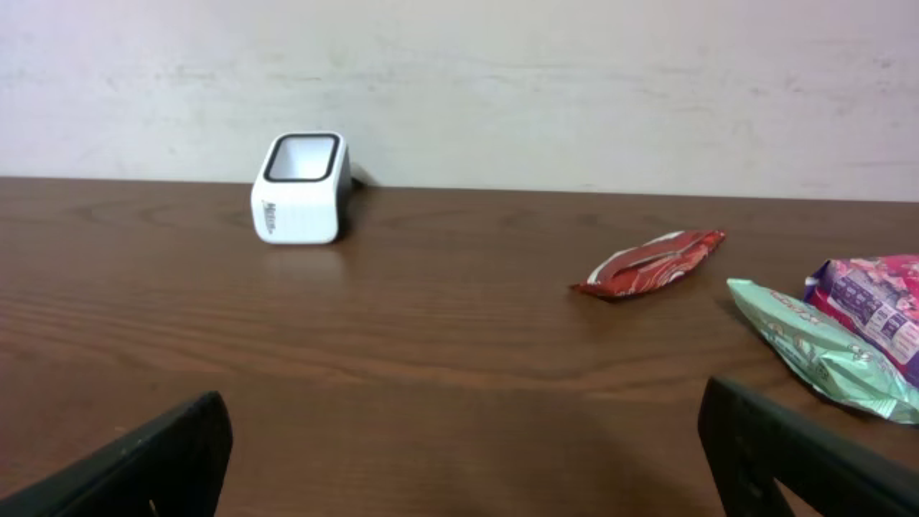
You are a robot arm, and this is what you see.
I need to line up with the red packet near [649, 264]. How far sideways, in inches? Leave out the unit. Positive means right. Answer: 6.6
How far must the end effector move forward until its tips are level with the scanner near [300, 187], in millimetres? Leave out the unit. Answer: 381
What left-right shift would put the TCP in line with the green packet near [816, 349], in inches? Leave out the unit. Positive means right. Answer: 8.9
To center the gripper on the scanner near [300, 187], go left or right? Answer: left
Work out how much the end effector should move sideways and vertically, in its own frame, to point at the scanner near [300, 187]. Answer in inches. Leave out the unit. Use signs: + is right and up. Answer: -6.2, -2.4
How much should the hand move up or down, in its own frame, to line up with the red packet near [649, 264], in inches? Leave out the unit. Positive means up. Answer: -4.1
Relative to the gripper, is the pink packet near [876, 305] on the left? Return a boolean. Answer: False
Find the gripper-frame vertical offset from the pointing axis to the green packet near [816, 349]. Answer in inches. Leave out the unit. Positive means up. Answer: -4.0
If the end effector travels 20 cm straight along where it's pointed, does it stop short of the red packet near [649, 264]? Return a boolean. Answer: True
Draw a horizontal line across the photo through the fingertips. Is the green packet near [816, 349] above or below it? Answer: Above
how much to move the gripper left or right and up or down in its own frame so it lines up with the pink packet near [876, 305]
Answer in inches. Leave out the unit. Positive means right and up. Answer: 11.8, -3.8
